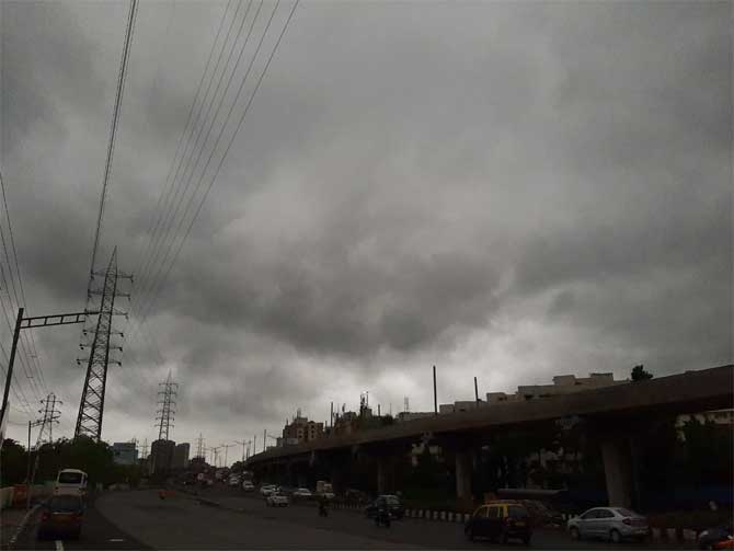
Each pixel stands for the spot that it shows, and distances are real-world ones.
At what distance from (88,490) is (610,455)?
63798 mm

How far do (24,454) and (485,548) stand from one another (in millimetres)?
69234

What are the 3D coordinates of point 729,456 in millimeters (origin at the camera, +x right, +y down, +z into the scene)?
(30889, 15421, 51438)

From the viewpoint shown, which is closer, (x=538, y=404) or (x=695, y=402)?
(x=695, y=402)

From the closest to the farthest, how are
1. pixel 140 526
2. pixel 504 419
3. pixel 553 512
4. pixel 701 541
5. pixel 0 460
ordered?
pixel 701 541 < pixel 140 526 < pixel 553 512 < pixel 504 419 < pixel 0 460

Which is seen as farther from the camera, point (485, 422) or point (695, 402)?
point (485, 422)

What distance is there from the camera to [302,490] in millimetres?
75500

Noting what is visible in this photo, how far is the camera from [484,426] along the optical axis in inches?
1891

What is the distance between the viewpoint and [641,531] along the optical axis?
25.5 metres

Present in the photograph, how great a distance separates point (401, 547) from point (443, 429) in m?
31.1

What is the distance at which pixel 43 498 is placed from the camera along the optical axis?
61.6m

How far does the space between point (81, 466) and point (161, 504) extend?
27.4m

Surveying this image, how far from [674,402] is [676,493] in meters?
14.1

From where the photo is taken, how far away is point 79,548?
70.3 feet

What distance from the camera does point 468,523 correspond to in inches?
1089

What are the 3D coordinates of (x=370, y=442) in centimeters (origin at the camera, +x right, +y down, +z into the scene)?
(44, 1899, 6875)

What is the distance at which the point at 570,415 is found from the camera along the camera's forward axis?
127 ft

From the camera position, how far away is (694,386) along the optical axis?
30.0m

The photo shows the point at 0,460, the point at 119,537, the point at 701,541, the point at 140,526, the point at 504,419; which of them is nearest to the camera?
the point at 701,541

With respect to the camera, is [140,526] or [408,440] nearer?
[140,526]

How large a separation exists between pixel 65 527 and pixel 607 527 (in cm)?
2282

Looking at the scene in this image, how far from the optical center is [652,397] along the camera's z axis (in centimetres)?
3228

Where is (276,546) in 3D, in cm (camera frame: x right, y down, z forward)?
(-338, 1013, 2258)
